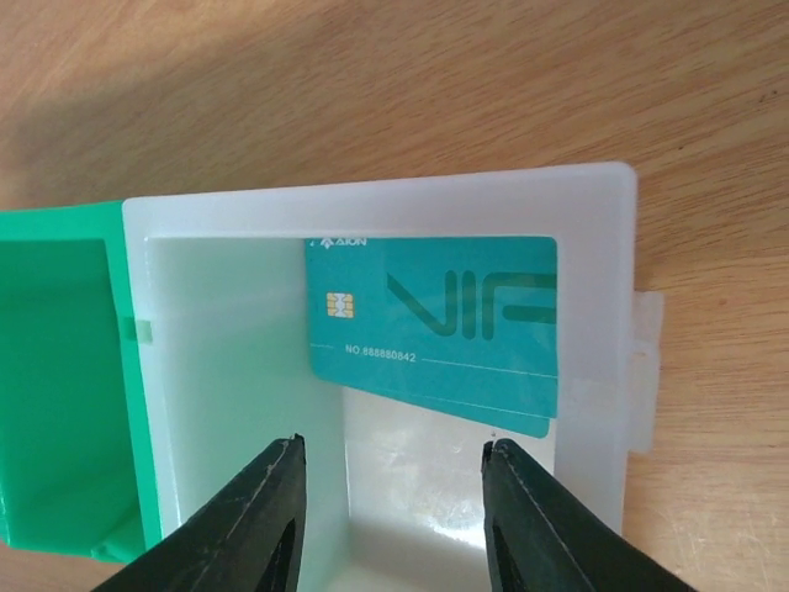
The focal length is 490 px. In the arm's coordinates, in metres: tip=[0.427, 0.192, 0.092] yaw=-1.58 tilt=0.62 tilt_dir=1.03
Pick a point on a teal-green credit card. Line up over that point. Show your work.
Teal-green credit card: at (434, 323)
Spot straight below the gripper: (495, 383)
Gap right in the image ≈ -0.019 m
Gap up in the image ≈ 0.016 m
Image right, in the arm's axes = (cos(yaw), sin(yaw)) = (cos(-1.58), sin(-1.58)) = (-0.009, -1.000)
Image up, in the arm's axes = (-sin(yaw), cos(yaw)) = (1.000, -0.009)
Move = gap right * image right + gap up * image up = -0.019 * (-0.009, -1.000) + 0.016 * (1.000, -0.009) = (0.016, 0.019) m
Target = tip + move = (0.427, 0.192) + (0.016, 0.019) = (0.443, 0.211) m
Length of the move = sqrt(0.016^2 + 0.019^2) = 0.025 m
Lined up already (within 0.02 m)? 0.025 >= 0.02, so no
